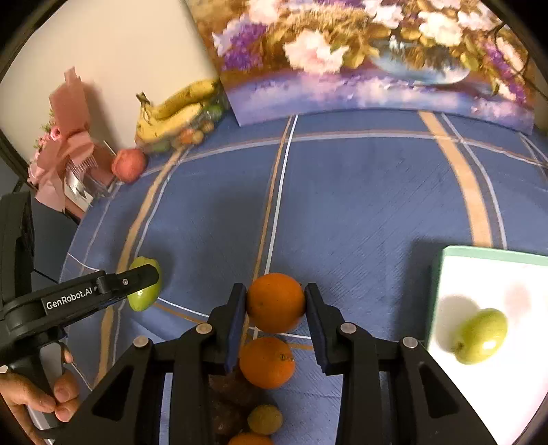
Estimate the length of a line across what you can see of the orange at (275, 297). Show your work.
Physical span ≈ 3.3 cm
Endpoints: (275, 272), (275, 333)
Span in the image = 333 − 272 = 61 px
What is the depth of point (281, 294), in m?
0.10
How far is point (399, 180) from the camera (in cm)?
17.2
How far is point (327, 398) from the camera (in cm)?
11.4
